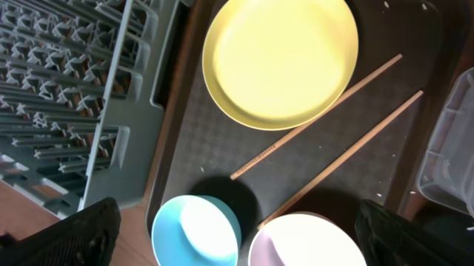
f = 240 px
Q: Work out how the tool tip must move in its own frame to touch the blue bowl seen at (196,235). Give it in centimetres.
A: Left by 5.5 centimetres; down by 20.2 centimetres; forward by 17.4 centimetres
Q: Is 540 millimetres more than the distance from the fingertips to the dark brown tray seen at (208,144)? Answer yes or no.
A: Yes
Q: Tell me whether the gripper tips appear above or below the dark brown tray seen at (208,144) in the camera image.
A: Below
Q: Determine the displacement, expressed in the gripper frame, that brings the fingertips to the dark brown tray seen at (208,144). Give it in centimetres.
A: Left by 3.8 centimetres; down by 8.3 centimetres; forward by 22.5 centimetres
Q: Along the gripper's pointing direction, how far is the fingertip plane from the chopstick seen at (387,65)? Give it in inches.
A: 7.6 inches
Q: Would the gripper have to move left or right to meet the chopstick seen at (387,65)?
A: Right
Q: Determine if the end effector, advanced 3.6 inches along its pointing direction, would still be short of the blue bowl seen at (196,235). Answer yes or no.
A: Yes
